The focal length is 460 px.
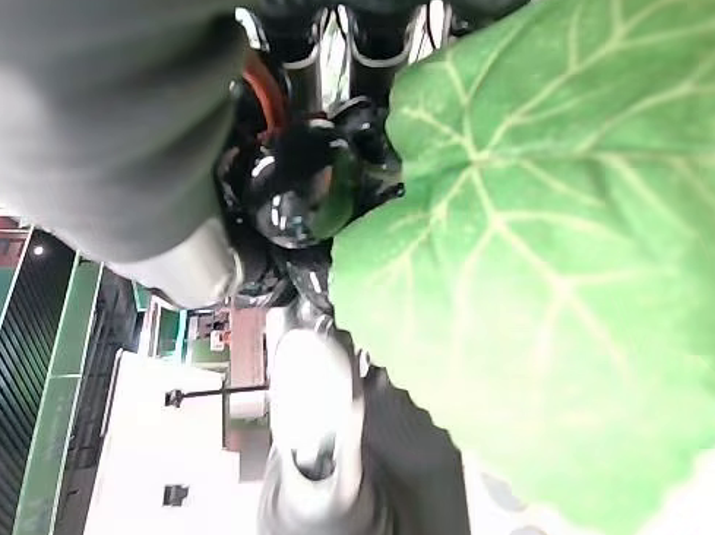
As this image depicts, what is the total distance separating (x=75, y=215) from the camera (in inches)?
2.50

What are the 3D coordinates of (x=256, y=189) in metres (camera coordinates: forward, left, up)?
(0.093, 0.021, 0.016)

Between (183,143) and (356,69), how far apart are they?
2.57 inches

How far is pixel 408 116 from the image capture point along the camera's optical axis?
7.4 cm

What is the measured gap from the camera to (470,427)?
0.234 feet

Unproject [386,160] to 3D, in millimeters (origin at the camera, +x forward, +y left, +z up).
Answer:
(115, -7, 27)

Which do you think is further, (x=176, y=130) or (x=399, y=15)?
(x=399, y=15)

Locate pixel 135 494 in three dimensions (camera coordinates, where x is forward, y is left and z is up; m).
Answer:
(1.093, 0.545, -0.559)

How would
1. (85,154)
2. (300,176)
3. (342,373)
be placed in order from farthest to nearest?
(342,373)
(300,176)
(85,154)

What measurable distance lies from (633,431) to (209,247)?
7.4 cm

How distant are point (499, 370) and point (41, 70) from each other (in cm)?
6.7

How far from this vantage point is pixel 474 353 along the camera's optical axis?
6.7 centimetres

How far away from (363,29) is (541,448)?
0.300ft

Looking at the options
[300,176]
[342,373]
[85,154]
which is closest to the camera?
[85,154]

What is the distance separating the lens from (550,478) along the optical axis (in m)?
0.074

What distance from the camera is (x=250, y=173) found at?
9.4 centimetres

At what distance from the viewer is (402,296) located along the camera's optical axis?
0.237 feet

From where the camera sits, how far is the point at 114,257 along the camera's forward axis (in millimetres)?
77

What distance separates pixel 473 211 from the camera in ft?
0.215

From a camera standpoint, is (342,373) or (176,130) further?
(342,373)

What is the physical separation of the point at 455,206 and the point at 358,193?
37 millimetres

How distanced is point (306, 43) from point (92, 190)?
68 millimetres
